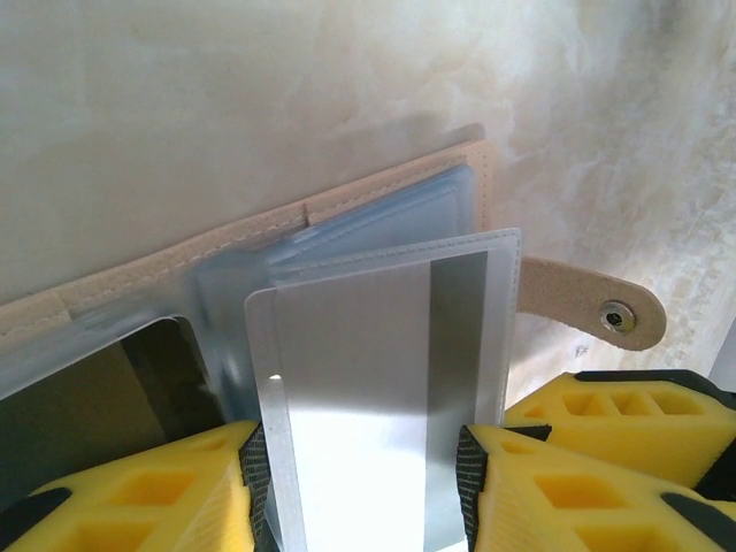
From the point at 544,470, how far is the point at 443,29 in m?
0.09

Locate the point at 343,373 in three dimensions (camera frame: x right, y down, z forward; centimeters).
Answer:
(-0.3, 1.8, 9.0)

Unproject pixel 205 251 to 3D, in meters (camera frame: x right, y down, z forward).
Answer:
(-0.028, -0.005, 0.082)

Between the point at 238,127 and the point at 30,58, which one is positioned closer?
the point at 30,58

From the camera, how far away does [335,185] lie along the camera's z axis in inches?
3.75

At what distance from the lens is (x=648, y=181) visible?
0.676 ft

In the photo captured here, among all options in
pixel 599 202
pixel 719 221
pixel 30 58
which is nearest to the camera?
pixel 30 58

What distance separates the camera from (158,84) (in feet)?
0.22

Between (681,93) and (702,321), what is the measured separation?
29.9cm

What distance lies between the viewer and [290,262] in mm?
84

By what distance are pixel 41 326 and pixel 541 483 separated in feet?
0.26

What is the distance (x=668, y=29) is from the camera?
0.17m

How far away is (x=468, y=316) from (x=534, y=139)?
6.9cm

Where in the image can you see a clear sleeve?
(378, 381)

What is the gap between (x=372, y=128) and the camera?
0.10 metres

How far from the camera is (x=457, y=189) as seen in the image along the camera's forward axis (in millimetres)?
112

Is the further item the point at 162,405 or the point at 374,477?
the point at 374,477

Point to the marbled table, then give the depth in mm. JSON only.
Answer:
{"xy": [229, 105], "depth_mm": 76}

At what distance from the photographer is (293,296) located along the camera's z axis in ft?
0.27
